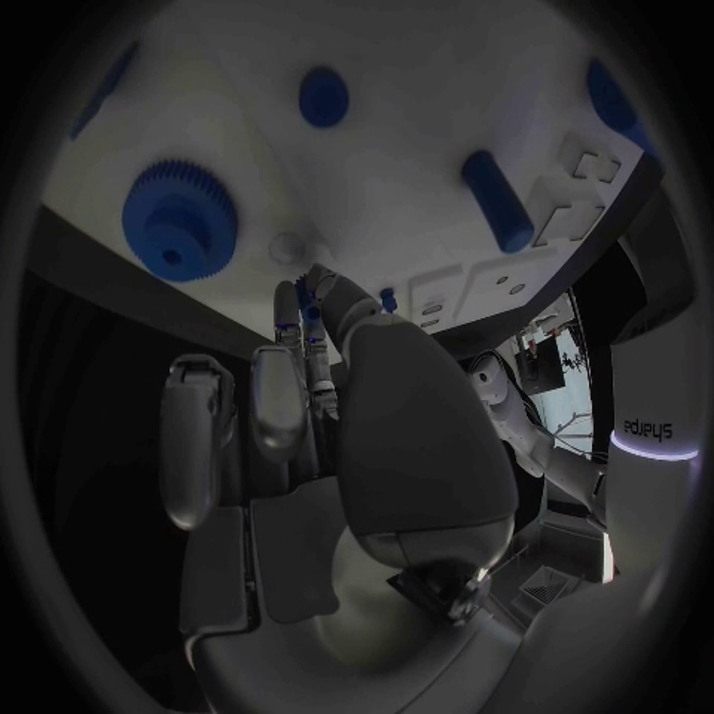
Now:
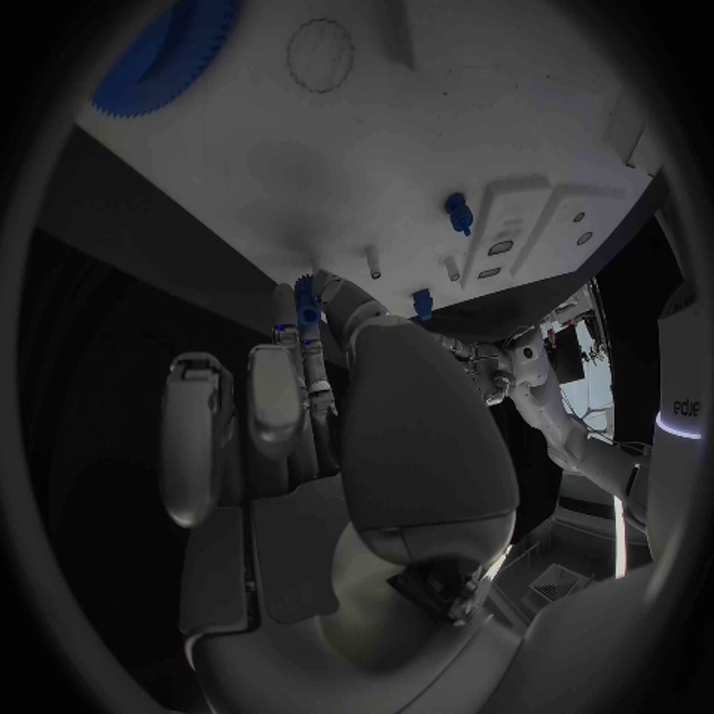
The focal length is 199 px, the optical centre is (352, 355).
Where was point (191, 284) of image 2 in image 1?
[209, 342]
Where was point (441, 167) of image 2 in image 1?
[369, 280]
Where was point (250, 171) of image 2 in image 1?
[251, 297]
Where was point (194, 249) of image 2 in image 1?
[214, 326]
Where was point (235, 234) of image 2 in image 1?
[242, 321]
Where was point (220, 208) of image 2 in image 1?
[233, 311]
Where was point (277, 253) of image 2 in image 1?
[269, 328]
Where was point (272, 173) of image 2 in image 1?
[264, 297]
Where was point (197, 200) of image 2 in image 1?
[218, 307]
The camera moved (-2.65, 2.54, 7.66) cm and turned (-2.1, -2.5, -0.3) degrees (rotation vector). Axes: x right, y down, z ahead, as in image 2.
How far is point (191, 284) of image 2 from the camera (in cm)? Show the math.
Match in image 1: (209, 342)
Lens distortion: too large to triangulate
Estimated depth: about 12.6 cm
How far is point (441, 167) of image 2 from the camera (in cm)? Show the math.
Match in image 1: (369, 280)
Lens distortion: too large to triangulate
Estimated depth: about 8.4 cm
